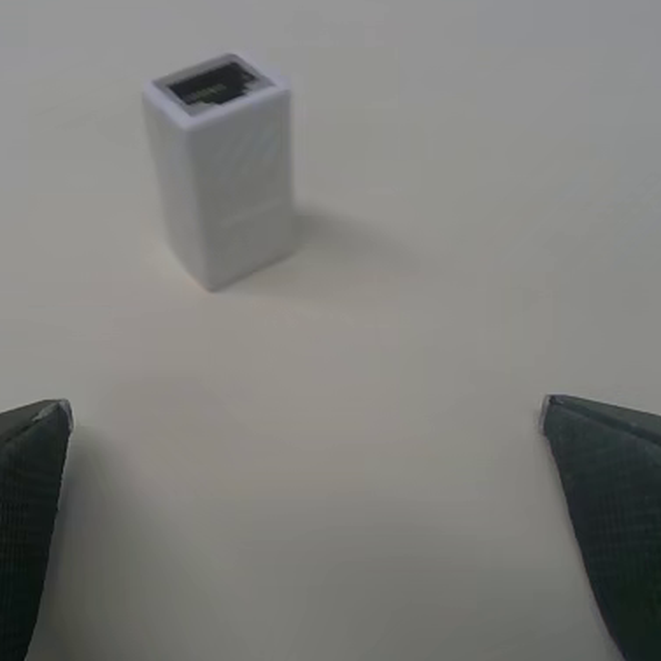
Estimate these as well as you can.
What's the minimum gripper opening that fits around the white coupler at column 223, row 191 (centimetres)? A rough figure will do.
2 centimetres
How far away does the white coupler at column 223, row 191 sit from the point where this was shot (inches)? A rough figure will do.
4 inches
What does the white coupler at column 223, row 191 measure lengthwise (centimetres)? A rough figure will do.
4 centimetres
